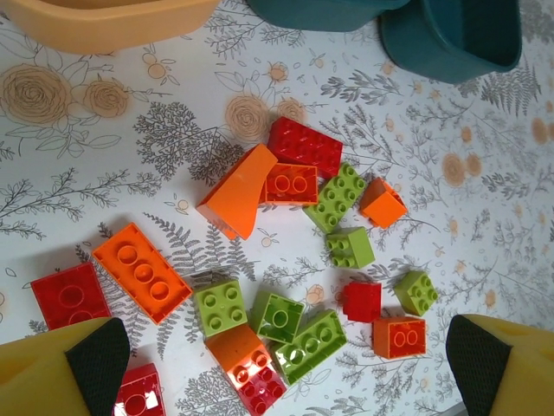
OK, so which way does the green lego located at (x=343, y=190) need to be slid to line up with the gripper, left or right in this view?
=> left
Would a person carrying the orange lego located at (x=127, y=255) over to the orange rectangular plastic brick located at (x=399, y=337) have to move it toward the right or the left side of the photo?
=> right
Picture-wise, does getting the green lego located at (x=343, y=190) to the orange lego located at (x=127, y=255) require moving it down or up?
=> down
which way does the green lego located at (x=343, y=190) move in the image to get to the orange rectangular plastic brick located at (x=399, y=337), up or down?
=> down
